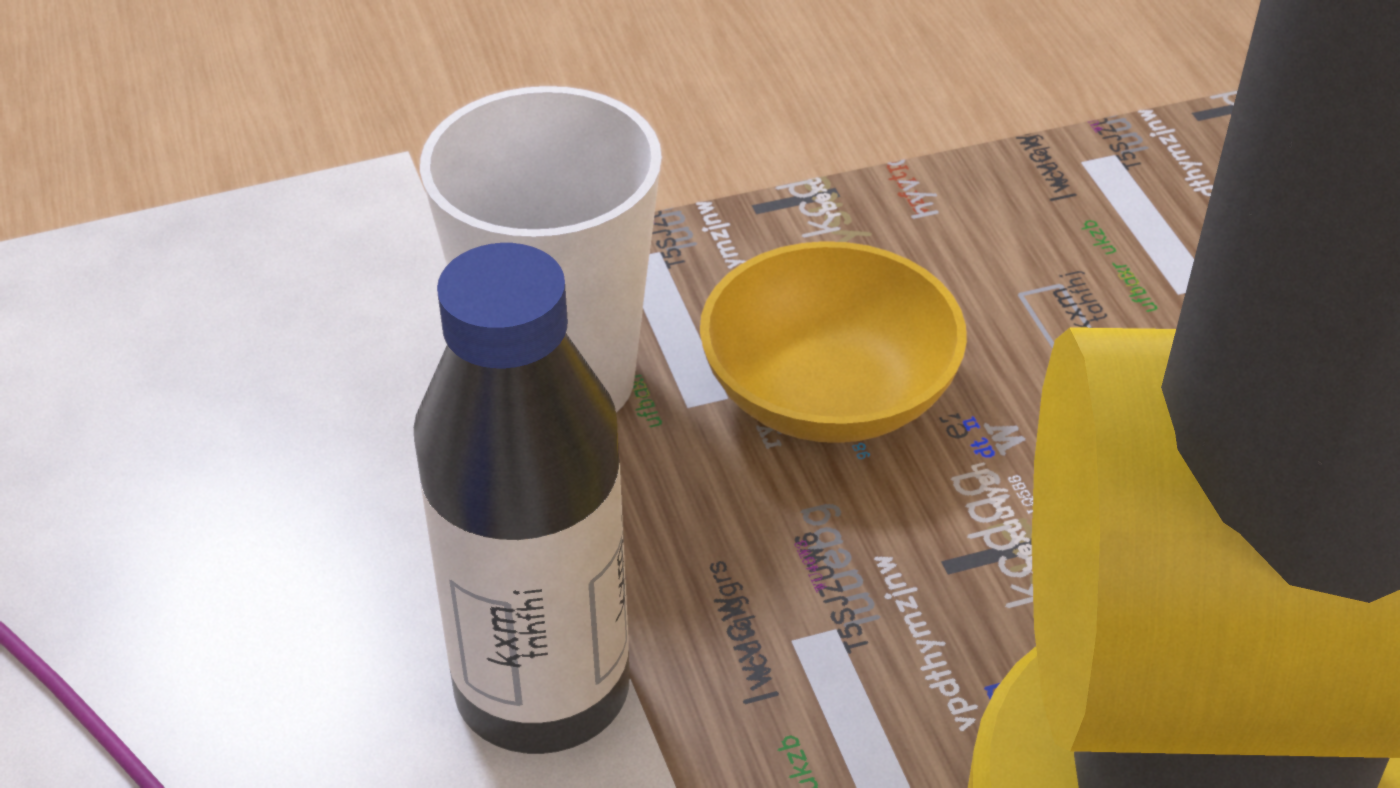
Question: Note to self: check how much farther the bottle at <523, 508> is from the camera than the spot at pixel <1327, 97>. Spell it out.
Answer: sixteen centimetres

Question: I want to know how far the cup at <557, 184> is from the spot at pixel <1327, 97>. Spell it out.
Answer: thirty-five centimetres

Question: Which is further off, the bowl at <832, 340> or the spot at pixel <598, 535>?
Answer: the bowl at <832, 340>

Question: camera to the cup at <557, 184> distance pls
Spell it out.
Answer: sixty-four centimetres

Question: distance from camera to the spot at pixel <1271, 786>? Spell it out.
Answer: forty-five centimetres

